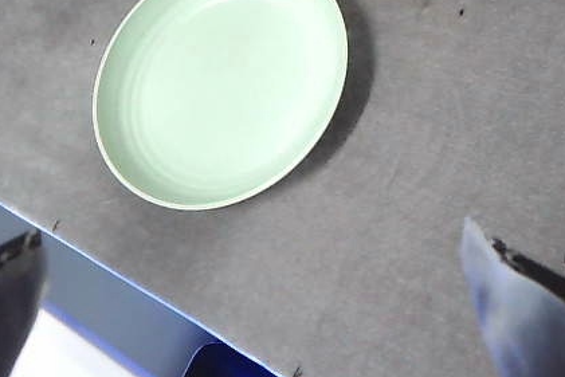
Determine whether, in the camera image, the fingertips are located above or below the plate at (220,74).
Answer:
Below
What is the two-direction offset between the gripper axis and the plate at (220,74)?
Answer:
Left: 0.028 metres; down: 0.051 metres
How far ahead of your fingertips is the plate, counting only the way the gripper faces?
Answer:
0.315 metres
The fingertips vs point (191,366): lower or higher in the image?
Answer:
Higher
